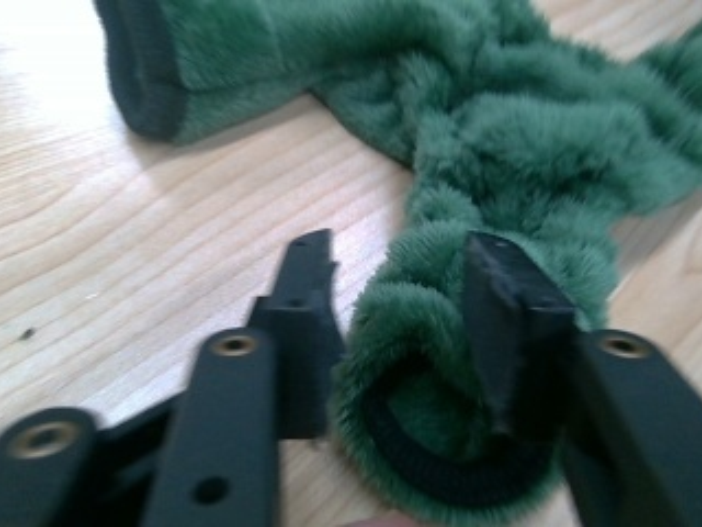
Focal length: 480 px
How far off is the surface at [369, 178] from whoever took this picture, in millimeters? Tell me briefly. The range from the camera to the surface at [369, 178] is 148mm.
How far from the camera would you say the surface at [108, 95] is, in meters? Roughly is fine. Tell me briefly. From the viewpoint of this photo, the surface at [108, 95] is 0.15m away.
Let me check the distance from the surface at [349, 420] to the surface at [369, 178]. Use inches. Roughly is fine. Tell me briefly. Measured in 3D, the distance from the surface at [349, 420] to the surface at [369, 178] is 3in.
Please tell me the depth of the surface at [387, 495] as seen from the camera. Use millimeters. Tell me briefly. The range from the camera to the surface at [387, 495] is 94mm.
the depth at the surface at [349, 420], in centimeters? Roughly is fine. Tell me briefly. In this image, the depth of the surface at [349, 420] is roughly 9cm.
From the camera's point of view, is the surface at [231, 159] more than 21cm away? No
